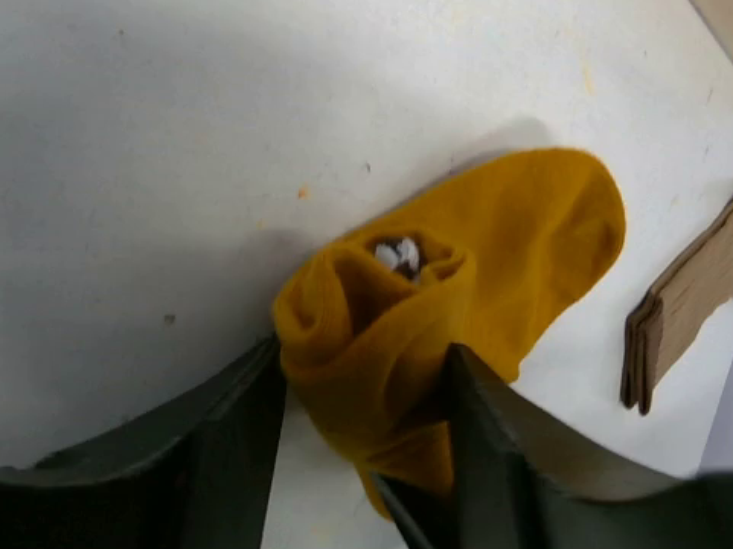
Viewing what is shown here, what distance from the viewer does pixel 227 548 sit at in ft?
0.33

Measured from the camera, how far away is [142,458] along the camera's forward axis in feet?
0.25

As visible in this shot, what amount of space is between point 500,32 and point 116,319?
0.459 feet

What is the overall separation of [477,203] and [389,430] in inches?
2.93

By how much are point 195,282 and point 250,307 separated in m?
0.02

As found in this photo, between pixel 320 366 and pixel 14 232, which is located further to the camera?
pixel 320 366

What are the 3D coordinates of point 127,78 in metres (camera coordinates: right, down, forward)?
(-0.044, -0.036, 0.111)

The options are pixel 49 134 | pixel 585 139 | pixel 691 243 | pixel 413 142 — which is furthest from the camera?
pixel 691 243

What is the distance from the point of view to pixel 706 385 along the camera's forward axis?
51.6 cm

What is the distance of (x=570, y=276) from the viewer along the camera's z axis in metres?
0.21

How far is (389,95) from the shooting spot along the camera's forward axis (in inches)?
6.24

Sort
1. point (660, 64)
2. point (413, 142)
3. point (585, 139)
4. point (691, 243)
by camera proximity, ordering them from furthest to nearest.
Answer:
point (691, 243)
point (660, 64)
point (585, 139)
point (413, 142)

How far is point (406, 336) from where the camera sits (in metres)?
0.13

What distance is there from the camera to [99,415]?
0.12 meters

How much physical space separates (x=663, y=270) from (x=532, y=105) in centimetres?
19.7

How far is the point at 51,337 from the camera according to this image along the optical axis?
0.374 feet

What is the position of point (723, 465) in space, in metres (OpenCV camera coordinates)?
(0.376, 0.202, 0.608)

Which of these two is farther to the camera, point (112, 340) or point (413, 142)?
point (413, 142)

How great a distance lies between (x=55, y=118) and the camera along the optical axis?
10.5cm

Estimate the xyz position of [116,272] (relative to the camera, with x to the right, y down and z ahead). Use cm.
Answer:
(-4.9, 0.0, 11.9)

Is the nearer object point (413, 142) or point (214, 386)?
point (214, 386)

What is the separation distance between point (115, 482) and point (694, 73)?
0.34 m
